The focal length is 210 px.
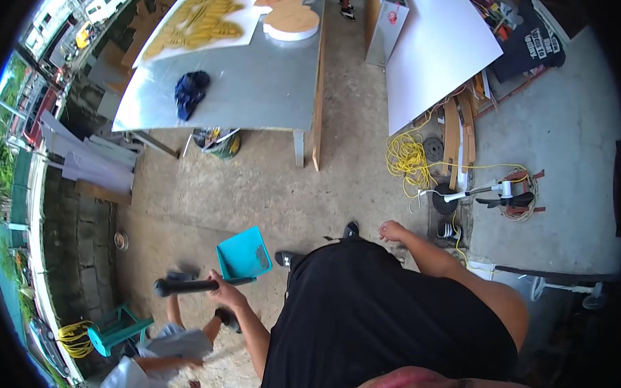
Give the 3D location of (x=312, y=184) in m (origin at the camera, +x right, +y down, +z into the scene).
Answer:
(0.016, -0.072, 1.597)

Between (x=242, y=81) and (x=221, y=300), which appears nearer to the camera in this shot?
(x=221, y=300)

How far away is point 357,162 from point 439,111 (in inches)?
31.37

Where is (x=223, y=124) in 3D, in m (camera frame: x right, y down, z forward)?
(-0.387, -0.305, 0.848)

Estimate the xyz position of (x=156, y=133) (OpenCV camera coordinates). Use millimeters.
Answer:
(-1542, -593, 1636)

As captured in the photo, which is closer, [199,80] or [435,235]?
[199,80]

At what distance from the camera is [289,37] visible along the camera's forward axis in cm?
90.5

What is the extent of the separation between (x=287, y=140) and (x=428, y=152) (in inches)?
48.65

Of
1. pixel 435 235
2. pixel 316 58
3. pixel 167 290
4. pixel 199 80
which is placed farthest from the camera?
pixel 435 235

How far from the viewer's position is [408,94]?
136.1 cm

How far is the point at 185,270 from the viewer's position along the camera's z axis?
54.71 inches

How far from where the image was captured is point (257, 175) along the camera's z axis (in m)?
1.571

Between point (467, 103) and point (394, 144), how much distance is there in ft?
2.569

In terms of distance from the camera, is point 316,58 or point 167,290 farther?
point 316,58

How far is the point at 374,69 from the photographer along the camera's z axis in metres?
1.777

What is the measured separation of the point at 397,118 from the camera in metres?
1.547

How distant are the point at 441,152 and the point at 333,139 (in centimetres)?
100.5

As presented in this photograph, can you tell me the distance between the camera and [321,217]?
5.110ft

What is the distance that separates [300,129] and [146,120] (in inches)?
34.79

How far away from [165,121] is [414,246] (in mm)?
1188

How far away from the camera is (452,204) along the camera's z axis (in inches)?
61.47

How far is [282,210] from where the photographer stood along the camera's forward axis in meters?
1.554

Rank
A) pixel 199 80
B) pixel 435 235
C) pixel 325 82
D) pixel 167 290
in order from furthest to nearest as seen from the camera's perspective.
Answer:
pixel 325 82 → pixel 435 235 → pixel 199 80 → pixel 167 290
